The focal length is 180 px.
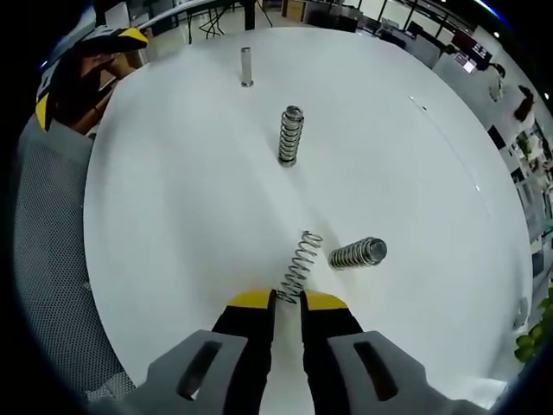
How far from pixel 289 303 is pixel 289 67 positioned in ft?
1.04

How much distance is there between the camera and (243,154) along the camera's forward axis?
0.526 ft

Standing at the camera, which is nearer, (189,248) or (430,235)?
(189,248)

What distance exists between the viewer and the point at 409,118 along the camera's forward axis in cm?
21.6

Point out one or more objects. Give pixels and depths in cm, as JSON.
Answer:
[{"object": "table", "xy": [174, 217], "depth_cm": 13.5}, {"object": "loose spring", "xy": [300, 264], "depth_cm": 13.1}]

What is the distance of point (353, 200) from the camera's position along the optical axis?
15.3 centimetres

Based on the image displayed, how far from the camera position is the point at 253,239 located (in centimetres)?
13.5

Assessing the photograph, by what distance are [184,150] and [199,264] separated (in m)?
0.11

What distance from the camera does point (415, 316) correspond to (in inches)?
4.67

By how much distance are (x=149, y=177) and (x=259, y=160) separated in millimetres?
116

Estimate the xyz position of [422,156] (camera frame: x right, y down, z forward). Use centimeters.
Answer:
(18.6, -7.3, 18.7)

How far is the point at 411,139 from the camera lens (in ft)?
0.64

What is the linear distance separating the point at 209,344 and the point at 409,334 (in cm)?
17.1

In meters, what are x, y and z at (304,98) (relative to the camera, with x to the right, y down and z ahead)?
(0.025, -0.141, 0.198)

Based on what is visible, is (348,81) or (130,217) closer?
(130,217)

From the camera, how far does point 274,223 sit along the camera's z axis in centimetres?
14.0

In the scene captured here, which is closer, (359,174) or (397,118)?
(359,174)

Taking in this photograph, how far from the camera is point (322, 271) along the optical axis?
0.13 metres
